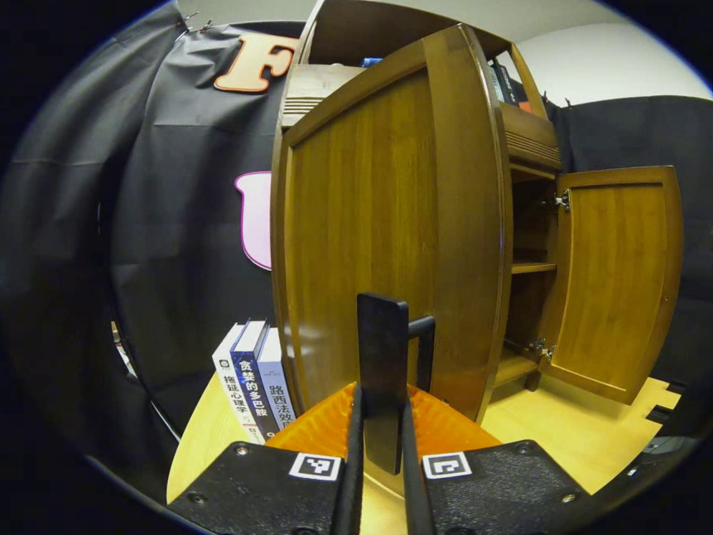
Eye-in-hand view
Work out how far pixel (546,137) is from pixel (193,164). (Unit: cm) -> approximately 76.3 cm
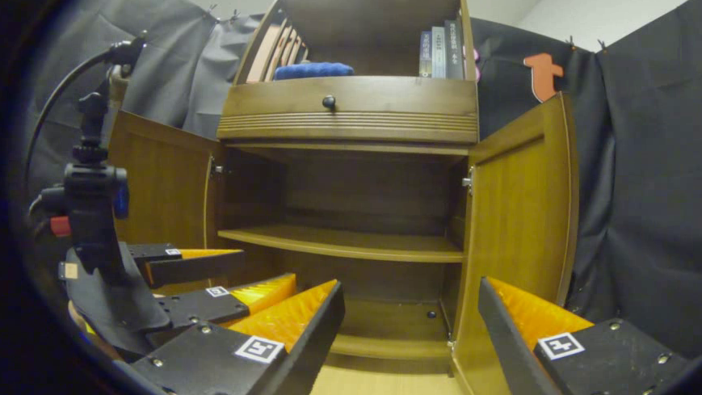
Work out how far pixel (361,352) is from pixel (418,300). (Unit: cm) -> approximately 38.6 cm
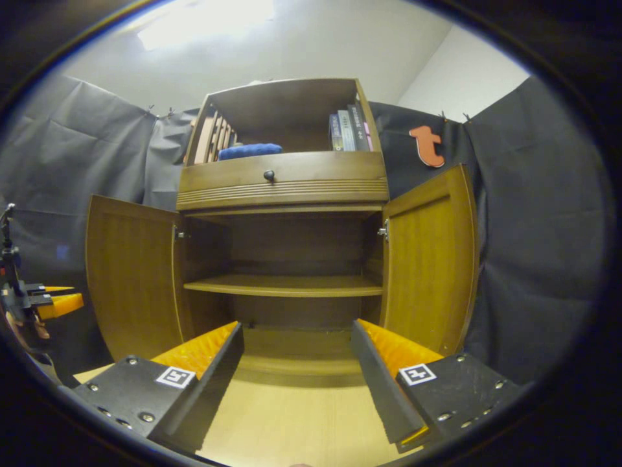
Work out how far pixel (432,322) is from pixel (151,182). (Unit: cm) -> approximately 113.2 cm
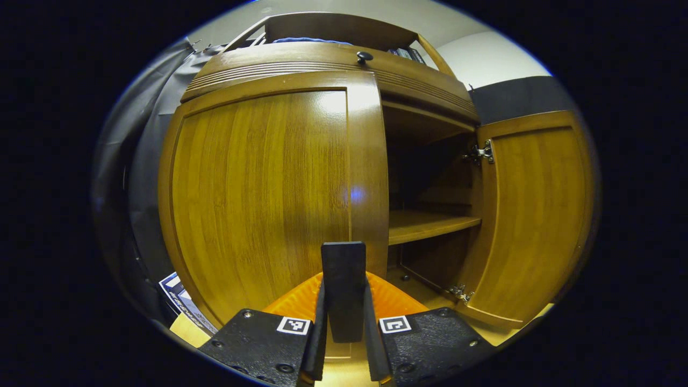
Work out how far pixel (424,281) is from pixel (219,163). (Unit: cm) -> approximately 57.3 cm
